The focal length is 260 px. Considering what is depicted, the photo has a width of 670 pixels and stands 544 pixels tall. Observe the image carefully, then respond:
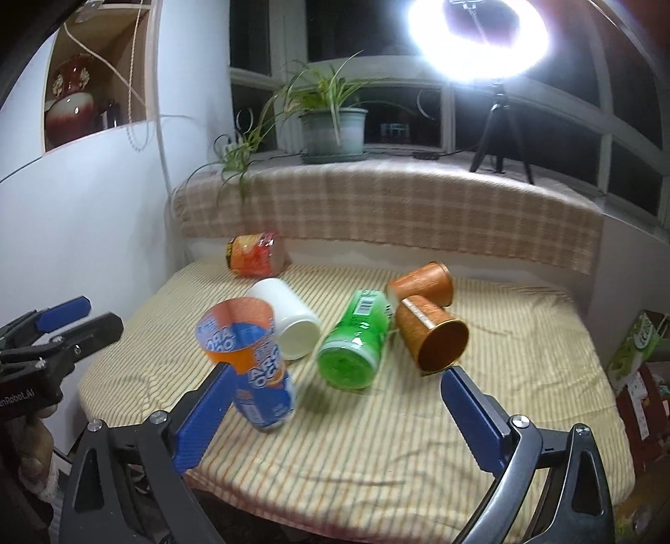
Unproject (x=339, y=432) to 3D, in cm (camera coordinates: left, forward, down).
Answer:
(-0.4, 22.6, 14.0)

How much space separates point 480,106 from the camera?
2.463 feet

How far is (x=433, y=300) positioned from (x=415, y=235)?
13.1 centimetres

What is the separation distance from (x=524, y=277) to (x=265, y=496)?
513mm

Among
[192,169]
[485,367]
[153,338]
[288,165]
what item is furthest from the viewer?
[192,169]

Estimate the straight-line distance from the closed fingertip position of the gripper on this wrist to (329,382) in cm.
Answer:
16.6

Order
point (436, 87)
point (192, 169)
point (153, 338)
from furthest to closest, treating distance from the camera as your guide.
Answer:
1. point (436, 87)
2. point (192, 169)
3. point (153, 338)

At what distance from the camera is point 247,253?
1.470 feet

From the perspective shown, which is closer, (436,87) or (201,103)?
(201,103)

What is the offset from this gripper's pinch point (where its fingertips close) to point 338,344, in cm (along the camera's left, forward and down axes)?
(-0.2, 11.6, 1.6)

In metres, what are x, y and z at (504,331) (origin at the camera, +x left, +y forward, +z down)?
(-0.246, 0.315, 0.060)

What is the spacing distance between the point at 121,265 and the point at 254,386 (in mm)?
479

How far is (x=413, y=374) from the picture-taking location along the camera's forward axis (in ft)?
0.913

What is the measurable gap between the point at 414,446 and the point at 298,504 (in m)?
0.121

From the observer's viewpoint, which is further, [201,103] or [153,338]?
[201,103]

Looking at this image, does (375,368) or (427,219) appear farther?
(427,219)

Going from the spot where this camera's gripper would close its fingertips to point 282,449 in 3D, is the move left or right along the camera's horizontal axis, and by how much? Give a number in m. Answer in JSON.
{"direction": "left", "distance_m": 0.053}

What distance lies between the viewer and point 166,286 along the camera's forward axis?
0.490 meters

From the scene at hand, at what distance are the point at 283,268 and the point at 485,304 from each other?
382mm

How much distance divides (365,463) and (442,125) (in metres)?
1.160

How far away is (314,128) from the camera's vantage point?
448 mm

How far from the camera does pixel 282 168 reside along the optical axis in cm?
45.4

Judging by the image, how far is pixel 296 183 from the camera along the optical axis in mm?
423

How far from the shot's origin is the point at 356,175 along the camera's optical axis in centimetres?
38.8

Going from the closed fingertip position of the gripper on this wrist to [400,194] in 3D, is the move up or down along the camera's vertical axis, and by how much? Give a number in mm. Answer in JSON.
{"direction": "up", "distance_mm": 188}

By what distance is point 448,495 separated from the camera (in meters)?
0.155

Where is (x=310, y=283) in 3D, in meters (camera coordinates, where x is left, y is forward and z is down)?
(0.046, 0.457, -0.011)
